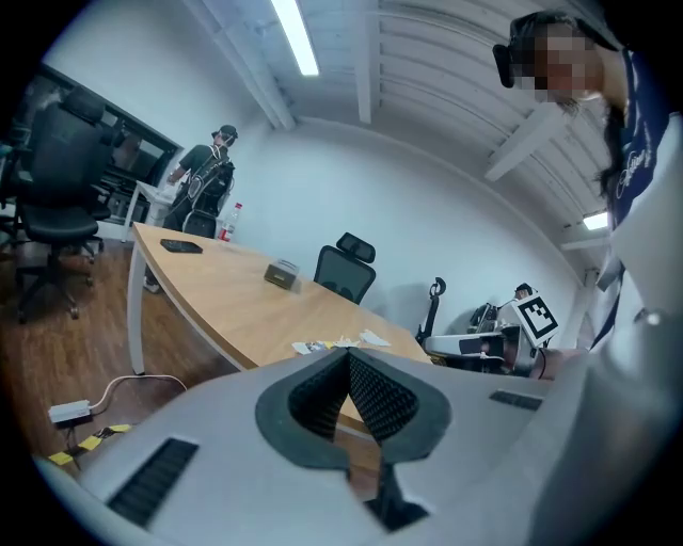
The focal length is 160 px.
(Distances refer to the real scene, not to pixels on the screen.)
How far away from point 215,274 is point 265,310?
20.2 cm

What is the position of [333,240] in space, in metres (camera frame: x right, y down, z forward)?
(-0.119, -0.330, 1.797)

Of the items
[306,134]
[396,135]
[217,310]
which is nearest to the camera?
[217,310]

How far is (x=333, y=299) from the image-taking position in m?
0.854

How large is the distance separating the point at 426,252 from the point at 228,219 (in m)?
1.799

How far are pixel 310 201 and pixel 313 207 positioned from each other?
9.7 centimetres

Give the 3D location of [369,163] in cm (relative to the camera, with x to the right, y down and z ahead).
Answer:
(31.6, -130.1, 175.3)

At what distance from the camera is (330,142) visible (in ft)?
6.002

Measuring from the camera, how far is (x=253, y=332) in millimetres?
281

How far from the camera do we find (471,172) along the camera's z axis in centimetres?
148.6

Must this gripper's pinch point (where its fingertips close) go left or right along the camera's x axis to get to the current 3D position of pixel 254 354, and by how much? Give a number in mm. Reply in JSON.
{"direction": "left", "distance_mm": 156}

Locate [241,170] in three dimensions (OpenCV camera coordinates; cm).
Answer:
(-152.5, -148.9, 193.9)

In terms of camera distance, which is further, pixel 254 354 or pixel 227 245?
pixel 227 245

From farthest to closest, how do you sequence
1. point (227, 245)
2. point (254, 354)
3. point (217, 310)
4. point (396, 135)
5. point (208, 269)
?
point (396, 135) > point (227, 245) > point (208, 269) > point (217, 310) > point (254, 354)

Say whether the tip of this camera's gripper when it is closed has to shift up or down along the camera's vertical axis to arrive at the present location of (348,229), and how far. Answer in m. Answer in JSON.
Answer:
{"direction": "up", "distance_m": 0.503}

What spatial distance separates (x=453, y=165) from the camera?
59.82 inches

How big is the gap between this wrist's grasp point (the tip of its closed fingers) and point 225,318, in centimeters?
29.2

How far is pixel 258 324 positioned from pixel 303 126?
9.197ft

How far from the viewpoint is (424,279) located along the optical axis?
5.541 ft

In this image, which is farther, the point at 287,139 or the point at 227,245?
the point at 287,139

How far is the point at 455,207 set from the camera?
1.627 meters

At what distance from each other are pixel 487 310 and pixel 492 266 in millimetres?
600

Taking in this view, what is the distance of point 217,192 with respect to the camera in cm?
102.2

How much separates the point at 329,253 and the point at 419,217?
1.160 meters

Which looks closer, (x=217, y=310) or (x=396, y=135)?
(x=217, y=310)

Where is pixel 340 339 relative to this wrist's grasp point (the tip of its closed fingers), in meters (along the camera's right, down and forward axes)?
(-0.017, 0.150, 0.332)

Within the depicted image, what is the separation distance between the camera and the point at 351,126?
5.549 feet
